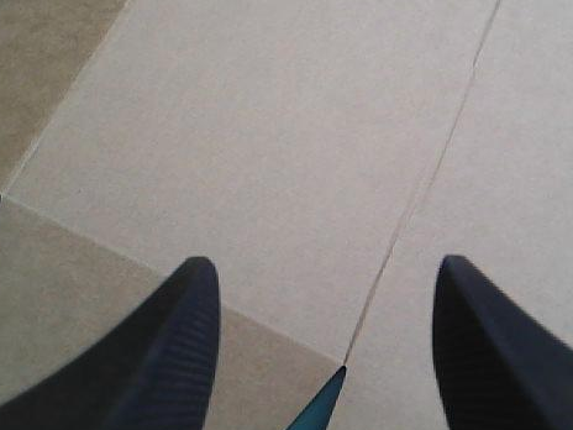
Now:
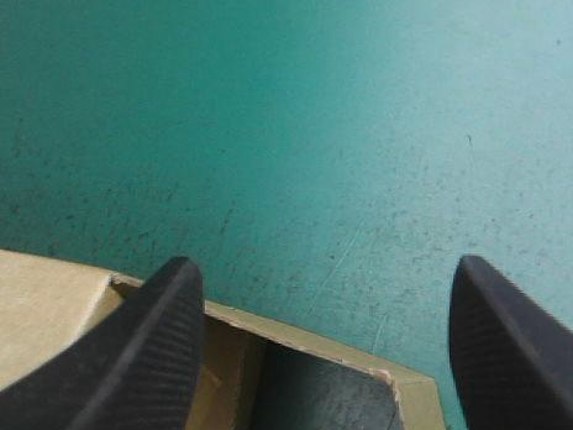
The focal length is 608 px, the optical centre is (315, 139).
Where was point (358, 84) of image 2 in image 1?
out of view
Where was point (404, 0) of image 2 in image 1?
out of view
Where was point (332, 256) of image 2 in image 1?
out of view
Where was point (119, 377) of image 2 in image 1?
on the gripper
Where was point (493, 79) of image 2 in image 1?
out of view
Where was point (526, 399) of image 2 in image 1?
on the gripper
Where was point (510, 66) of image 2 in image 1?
out of view
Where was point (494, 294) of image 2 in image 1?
on the gripper
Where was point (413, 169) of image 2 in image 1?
out of view
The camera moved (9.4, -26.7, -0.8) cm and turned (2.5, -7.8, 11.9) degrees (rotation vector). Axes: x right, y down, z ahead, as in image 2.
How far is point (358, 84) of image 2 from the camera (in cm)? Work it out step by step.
Match in image 1: out of view, so can't triangulate
Depth by eye ≈ 43.7 cm
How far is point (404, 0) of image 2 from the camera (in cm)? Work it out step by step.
Match in image 1: out of view, so can't triangulate
Depth by eye ≈ 45.5 cm
